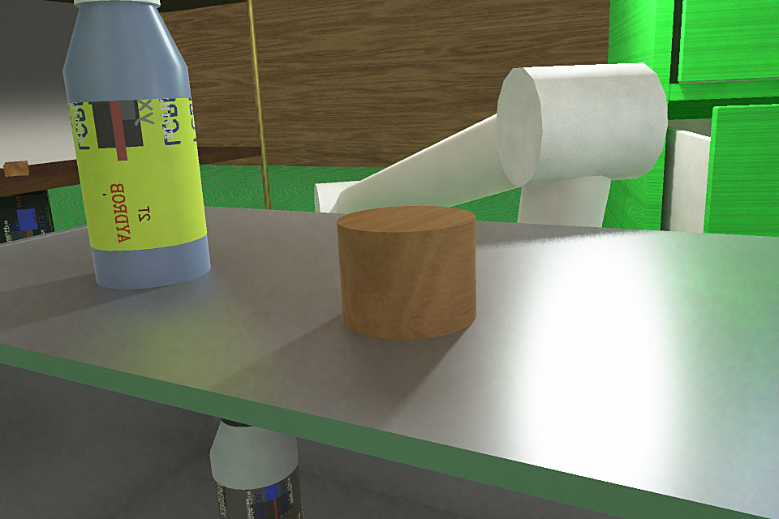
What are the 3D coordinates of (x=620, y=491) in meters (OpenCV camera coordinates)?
(0.041, 0.041, 0.114)

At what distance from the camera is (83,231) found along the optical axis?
14.45 inches

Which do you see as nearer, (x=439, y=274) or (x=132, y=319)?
(x=439, y=274)

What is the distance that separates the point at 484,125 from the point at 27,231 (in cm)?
90.8

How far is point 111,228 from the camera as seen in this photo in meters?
0.243

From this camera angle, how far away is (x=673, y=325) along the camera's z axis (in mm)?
187

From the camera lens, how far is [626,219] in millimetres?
660

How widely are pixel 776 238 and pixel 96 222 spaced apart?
0.921 ft

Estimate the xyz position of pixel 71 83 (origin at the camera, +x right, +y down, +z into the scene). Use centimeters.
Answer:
(-11.4, -6.3, 23.4)

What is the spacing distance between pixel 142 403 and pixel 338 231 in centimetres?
29.4

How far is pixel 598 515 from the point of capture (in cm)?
35.2

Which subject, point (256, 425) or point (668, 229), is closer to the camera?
point (256, 425)

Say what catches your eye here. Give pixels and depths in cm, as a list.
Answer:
- cylinder (407, 271): 18.0 cm

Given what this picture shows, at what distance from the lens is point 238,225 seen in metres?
0.364

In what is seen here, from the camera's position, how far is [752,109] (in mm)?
419

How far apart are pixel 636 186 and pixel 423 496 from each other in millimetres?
361

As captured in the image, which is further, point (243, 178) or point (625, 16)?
point (243, 178)

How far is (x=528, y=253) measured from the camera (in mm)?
275
